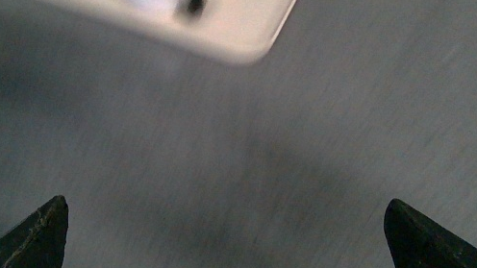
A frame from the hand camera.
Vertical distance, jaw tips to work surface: 183 mm
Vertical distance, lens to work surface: 279 mm
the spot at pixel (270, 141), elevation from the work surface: 0 mm
